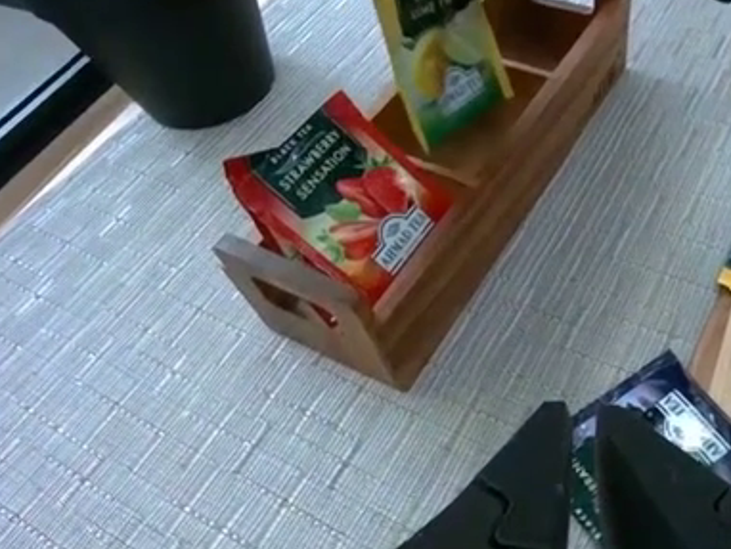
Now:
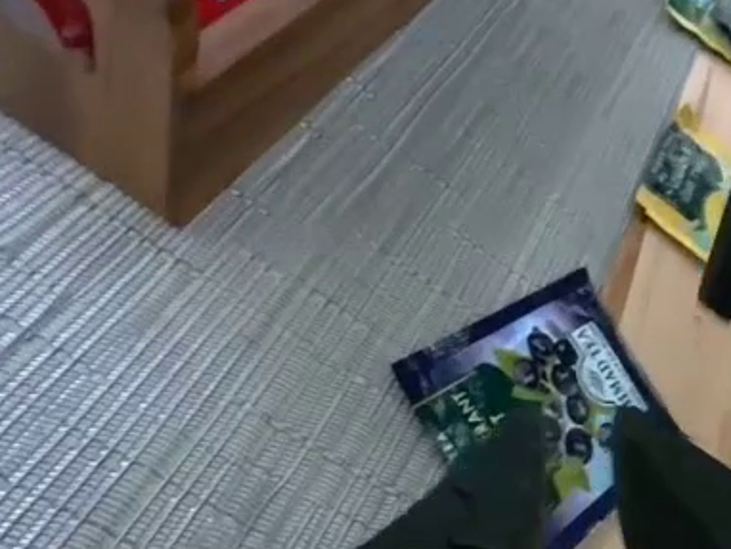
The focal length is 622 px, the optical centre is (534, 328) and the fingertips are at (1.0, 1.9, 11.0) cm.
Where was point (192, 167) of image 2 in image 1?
[397, 362]
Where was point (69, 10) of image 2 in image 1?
[326, 314]
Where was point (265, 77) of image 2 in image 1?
[421, 302]
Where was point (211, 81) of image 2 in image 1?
[385, 322]
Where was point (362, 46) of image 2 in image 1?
[490, 252]
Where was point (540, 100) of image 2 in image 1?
[630, 232]
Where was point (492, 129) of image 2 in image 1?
[592, 268]
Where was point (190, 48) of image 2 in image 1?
[369, 317]
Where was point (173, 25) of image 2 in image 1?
[356, 313]
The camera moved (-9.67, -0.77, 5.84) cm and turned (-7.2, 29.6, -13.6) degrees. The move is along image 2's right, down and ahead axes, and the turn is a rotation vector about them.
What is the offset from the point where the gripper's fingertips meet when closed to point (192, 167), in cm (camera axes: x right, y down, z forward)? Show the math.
Same point in image 1: (397, 362)
Lens distortion: small
With the camera's turn undone = (397, 362) rotated by (7.2, -29.6, 13.6) degrees = (-20, 190)
Parallax in x = -20 - 192 = -212 px
Pixels from centre = -20 - 534 = -554 px
Depth = (focal length · move right - pixels from centre · move ahead) / parallax = (622 · (-9.67) - (-554) · 5.84) / (-212) = (-6014.74 - (-3235.36)) / (-212) = -2779.38 / (-212) = 13.1 cm
Right of the camera = (x - centre x) · depth / focal length = (192 - 534) · 13.1 / 622 = -7.2 cm
Down from the camera = (y - centre y) · depth / focal length = (167 - 328) · 13.1 / 622 = -3.4 cm
Offset = (right, down, depth) - fingertips = (-7.2, -3.4, 13.1) - (1.0, 1.9, 11.0) = (-8.2, -5.3, 2.1) cm
If I closed now, would that point be between the fingertips? no
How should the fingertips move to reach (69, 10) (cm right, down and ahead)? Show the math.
Same point in image 1: (326, 314)
Lens distortion: small
With the camera's turn undone = (326, 314) rotated by (7.2, -29.6, 13.6) degrees = (-138, 91)
Parallax in x = -138 - 69 = -207 px
Pixels from centre = -138 - 534 = -672 px
Depth = (focal length · move right - pixels from centre · move ahead) / parallax = (622 · (-9.67) - (-672) · 5.84) / (-207) = (-6014.74 - (-3924.48)) / (-207) = -2090.26 / (-207) = 10.1 cm
Right of the camera ≈ -7.7 cm
Down from the camera ≈ -5.2 cm
Offset = (right, down, depth) - fingertips = (-7.7, -5.2, 10.1) - (1.0, 1.9, 11.0) = (-8.7, -7.1, -0.9) cm
If I closed now, would that point be between the fingertips? no
